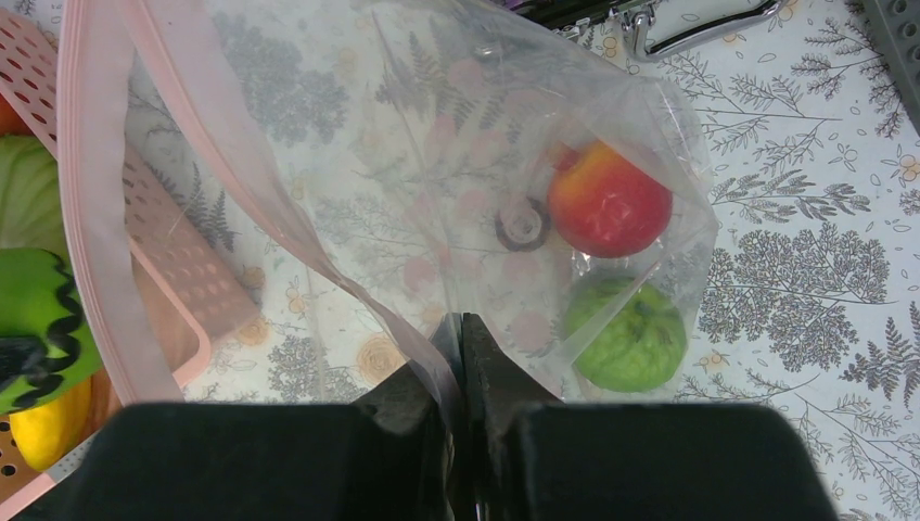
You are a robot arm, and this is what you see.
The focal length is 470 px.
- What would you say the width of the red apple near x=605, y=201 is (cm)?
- 7.6 cm or so.
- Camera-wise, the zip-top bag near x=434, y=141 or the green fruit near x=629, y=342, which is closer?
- The nearer one is the green fruit.
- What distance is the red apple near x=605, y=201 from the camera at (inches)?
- The depth is 10.6 in.
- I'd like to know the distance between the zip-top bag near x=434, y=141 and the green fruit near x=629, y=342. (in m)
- Estimated: 0.186 m.
